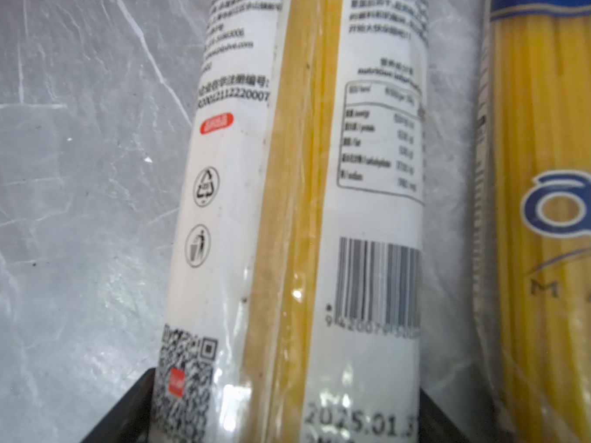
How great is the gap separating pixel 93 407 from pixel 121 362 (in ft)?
0.054

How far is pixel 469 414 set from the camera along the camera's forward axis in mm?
98

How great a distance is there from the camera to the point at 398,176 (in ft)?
0.278

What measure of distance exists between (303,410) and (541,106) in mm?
105

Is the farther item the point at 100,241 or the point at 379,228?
the point at 100,241

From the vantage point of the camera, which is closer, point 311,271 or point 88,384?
point 311,271

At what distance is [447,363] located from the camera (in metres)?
0.102

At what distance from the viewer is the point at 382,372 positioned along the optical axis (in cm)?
7.5

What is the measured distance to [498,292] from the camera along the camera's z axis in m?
0.091

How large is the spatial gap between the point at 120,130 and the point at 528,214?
148 millimetres

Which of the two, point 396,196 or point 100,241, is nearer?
point 396,196

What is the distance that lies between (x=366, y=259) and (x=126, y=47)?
13.6 cm

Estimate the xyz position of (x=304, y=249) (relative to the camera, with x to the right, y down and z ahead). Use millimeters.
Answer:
(2, 7, 78)

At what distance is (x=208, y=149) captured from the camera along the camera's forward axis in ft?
0.277

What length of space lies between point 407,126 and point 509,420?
0.082 m

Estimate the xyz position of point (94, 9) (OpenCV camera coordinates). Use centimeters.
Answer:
(-9.5, -9.3, 13.2)

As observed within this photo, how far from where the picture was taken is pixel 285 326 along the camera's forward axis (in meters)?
0.073

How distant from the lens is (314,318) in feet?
0.244

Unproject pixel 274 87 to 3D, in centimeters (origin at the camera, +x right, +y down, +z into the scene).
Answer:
(-0.7, -3.7, 8.7)

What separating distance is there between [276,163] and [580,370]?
89 millimetres

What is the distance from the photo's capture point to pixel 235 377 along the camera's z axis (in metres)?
0.071
